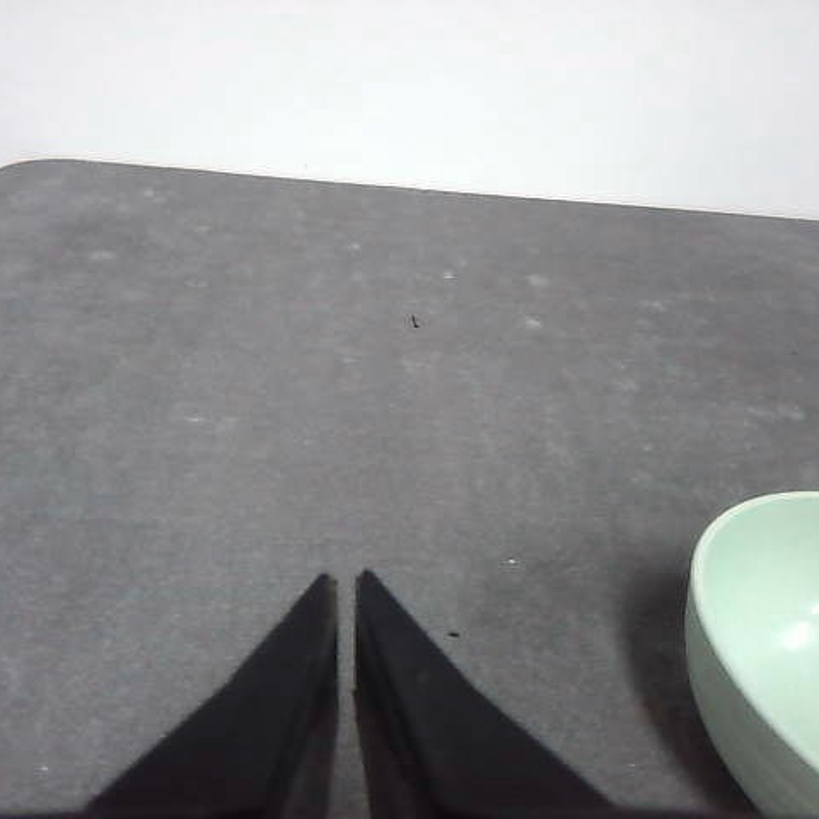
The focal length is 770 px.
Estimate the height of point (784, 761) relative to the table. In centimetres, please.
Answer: It's 4.5 centimetres up.
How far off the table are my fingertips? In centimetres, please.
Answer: I'd estimate 12.0 centimetres.
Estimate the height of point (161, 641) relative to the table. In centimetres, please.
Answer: It's 0.0 centimetres up.
